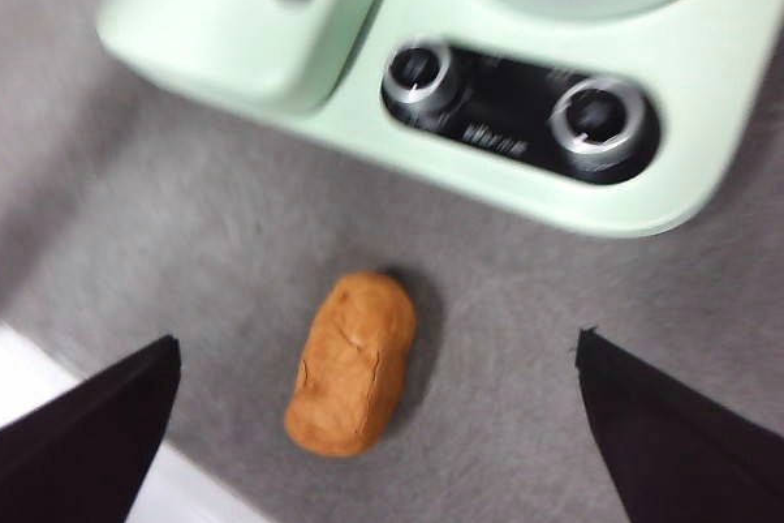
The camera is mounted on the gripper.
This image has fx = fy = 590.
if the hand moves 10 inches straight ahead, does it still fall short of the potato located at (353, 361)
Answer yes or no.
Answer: No.
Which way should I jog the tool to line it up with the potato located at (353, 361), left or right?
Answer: The potato located at (353, 361)? left.
